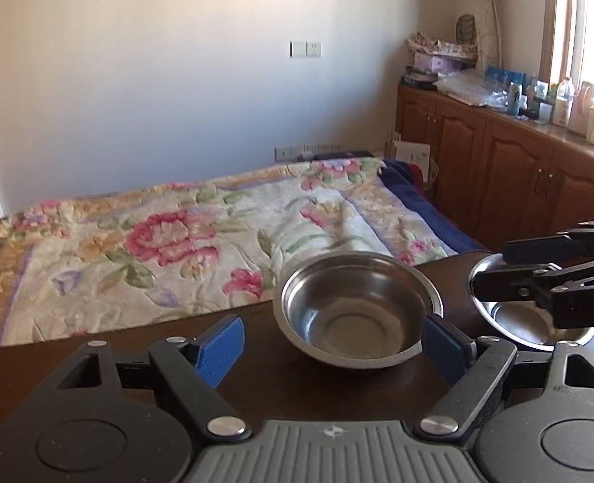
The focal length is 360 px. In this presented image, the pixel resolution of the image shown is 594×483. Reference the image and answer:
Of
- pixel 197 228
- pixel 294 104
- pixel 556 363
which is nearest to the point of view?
pixel 556 363

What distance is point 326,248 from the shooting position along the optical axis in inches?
33.99

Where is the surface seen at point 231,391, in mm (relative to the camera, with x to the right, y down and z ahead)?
(-49, 108, 242)

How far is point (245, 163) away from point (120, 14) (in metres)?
1.069

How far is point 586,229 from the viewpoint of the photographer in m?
0.179

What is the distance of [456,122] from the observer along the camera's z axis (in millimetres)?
1500

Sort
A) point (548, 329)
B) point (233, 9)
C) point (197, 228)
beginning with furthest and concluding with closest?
point (233, 9) > point (197, 228) > point (548, 329)

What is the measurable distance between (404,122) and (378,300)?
6.097ft

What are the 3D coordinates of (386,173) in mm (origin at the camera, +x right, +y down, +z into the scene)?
(301, -233, 1189)

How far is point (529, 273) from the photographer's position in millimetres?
169

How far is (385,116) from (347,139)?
0.267m

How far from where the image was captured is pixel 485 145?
135.2cm

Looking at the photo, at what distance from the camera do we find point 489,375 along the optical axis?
69mm

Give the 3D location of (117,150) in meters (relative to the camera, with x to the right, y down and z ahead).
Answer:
(-0.947, -0.463, 1.678)

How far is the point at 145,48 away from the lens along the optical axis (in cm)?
146.5

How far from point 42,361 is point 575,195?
1.391 m

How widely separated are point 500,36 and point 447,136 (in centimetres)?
66.2

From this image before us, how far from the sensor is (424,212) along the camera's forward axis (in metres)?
1.021

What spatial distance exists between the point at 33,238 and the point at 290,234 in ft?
2.534

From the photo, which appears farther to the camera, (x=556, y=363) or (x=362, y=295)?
(x=362, y=295)

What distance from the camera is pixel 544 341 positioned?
0.840 ft

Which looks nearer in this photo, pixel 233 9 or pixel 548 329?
pixel 548 329

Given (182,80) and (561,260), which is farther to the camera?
(182,80)
